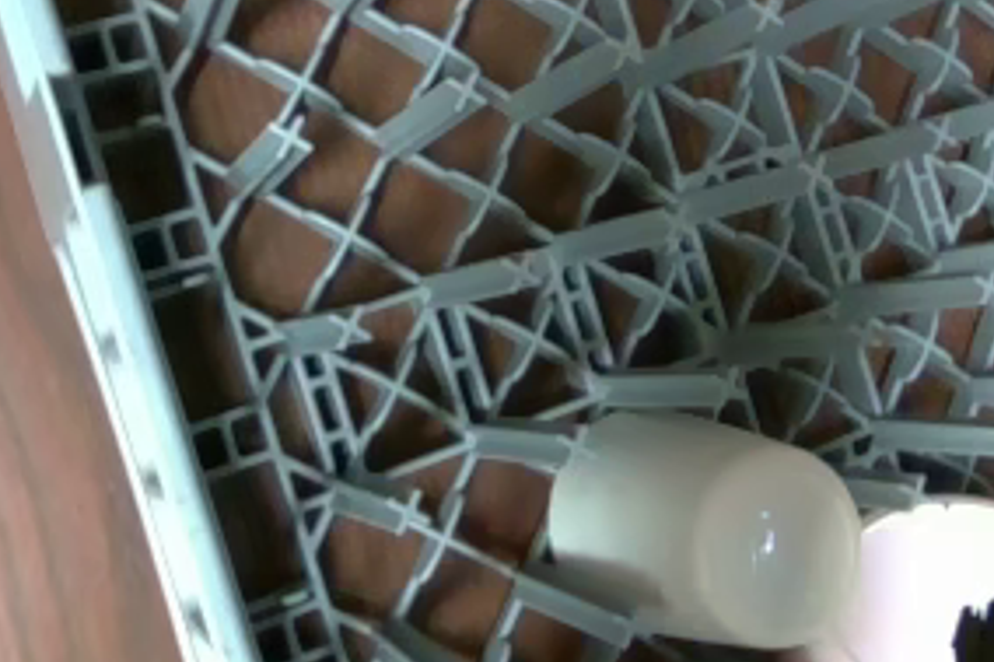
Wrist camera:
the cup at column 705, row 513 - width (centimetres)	6
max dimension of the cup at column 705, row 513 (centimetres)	10
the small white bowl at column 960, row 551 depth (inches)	14
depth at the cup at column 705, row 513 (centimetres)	33
